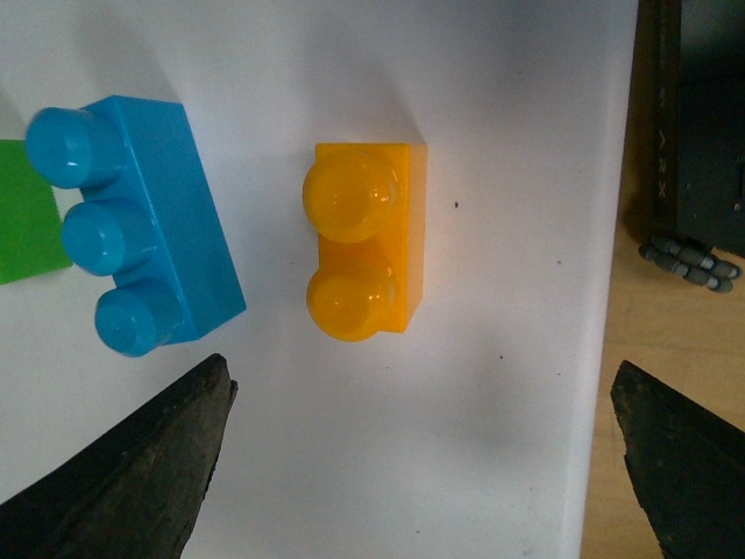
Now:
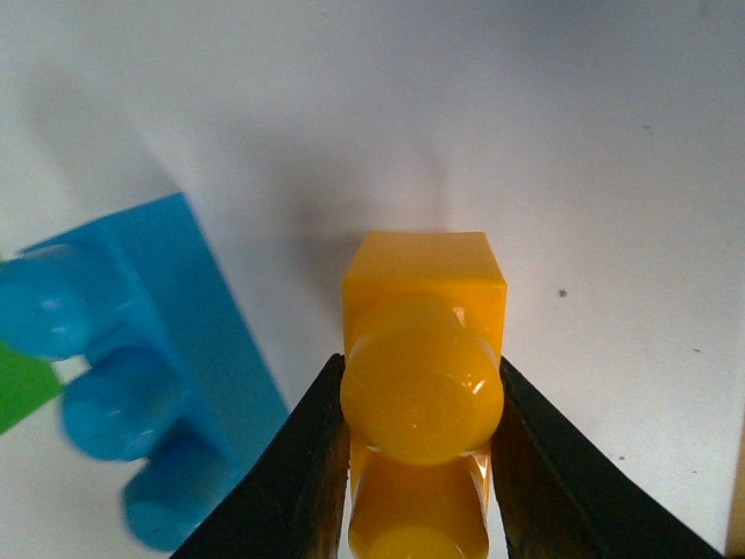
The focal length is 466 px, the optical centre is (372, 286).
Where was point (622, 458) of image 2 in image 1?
[501, 357]
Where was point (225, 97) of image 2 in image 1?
[222, 30]
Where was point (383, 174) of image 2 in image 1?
[330, 98]
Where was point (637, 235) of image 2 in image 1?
[513, 159]
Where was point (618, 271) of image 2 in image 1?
[499, 189]
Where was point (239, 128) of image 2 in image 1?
[230, 55]
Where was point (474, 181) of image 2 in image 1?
[395, 107]
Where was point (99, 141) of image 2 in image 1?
[127, 58]
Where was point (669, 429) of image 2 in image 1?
[539, 332]
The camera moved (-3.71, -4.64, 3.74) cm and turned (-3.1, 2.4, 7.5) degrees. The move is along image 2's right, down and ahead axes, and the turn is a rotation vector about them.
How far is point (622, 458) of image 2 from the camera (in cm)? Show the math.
Same point in image 1: (501, 357)
Lens distortion: small
Corrected for the turn = (501, 357) rotated by (3.1, -2.4, -7.5) degrees = (486, 315)
Shift in y = 315 - 458 = -143 px
Pixels from centre = 315 - 286 = 29 px
Depth = (focal length * move down - pixels from centre * move ahead) / shift = (466 * (-4.64) - 29 * 3.74) / (-143) = (-2162.24 - 108.46) / (-143) = -2270.7 / (-143) = 15.9 cm
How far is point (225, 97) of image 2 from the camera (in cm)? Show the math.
Same point in image 1: (222, 30)
Lens distortion: small
Corrected for the turn = (222, 30) rotated by (3.1, -2.4, -7.5) degrees = (159, 16)
Shift in y = 16 - 97 = -81 px
Pixels from centre = 16 - 286 = -270 px
Depth = (focal length * move down - pixels from centre * move ahead) / shift = (466 * (-4.64) - (-270) * 3.74) / (-81) = (-2162.24 - (-1009.8)) / (-81) = -1152.44 / (-81) = 14.2 cm
